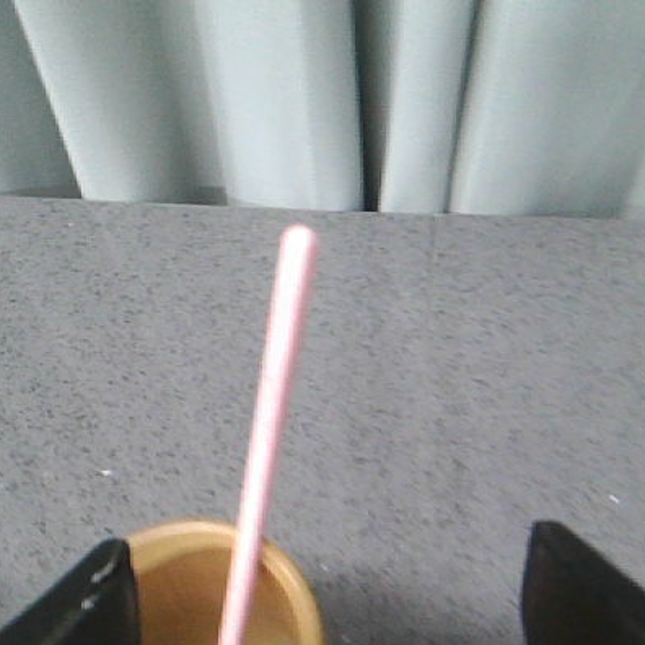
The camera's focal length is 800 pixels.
What's the forward offset of the pale pink chopstick from the fingertips along the tool axis? Round it.
10 centimetres.
wrist cam says up or down from the gripper axis for the pale pink chopstick?
Up.
Side offset from my fingertips to the pale pink chopstick? Round it.
1 centimetre left.
